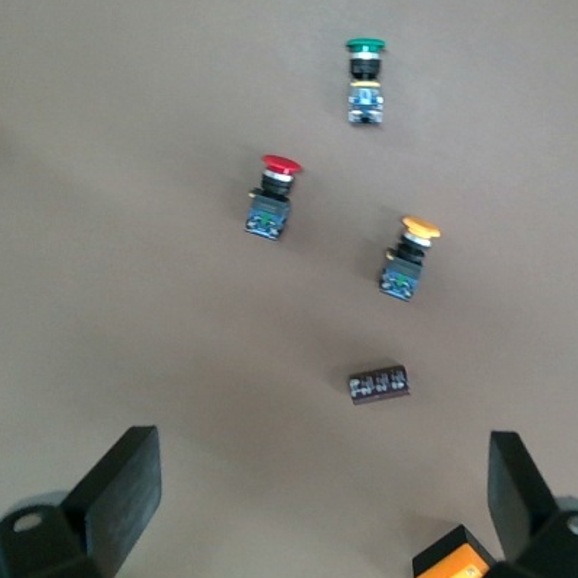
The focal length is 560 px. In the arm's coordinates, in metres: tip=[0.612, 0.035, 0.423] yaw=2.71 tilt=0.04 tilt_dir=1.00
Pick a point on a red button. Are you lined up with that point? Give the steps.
Red button: pixel (278, 164)
Going straight down, the gripper lands at: (354, 233)
Gap right in the image ≈ -0.072 m
Gap up in the image ≈ 0.072 m
Image right, in the arm's axes = (cos(yaw), sin(yaw)) = (cos(2.71), sin(2.71)) = (-0.908, 0.418)
Image up, in the arm's axes = (-sin(yaw), cos(yaw)) = (-0.418, -0.908)
Move = gap right · image right + gap up · image up = -0.072 · (-0.908, 0.418) + 0.072 · (-0.418, -0.908) = (0.035, -0.095) m
Goal = tip + move = (0.612, 0.035) + (0.035, -0.095) = (0.647, -0.060) m
Distance to move = √(0.035² + (-0.095)²) = 0.101 m
Lined up (within 0.02 m)? 0.101 ≥ 0.02, so no
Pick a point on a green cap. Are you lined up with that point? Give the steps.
Green cap: pixel (360, 42)
Going straight down, the gripper lands at: (354, 233)
Gap right in the image ≈ 0.009 m
Gap up in the image ≈ 0.183 m
Image right, in the arm's axes = (cos(yaw), sin(yaw)) = (cos(2.71), sin(2.71)) = (-0.908, 0.418)
Image up, in the arm's axes = (-sin(yaw), cos(yaw)) = (-0.418, -0.908)
Move = gap right · image right + gap up · image up = 0.009 · (-0.908, 0.418) + 0.183 · (-0.418, -0.908) = (-0.085, -0.162) m
Goal = tip + move = (0.612, 0.035) + (-0.085, -0.162) = (0.527, -0.127) m
Distance to move = √((-0.085)² + (-0.162)²) = 0.183 m
Lined up (within 0.02 m)? 0.183 ≥ 0.02, so no
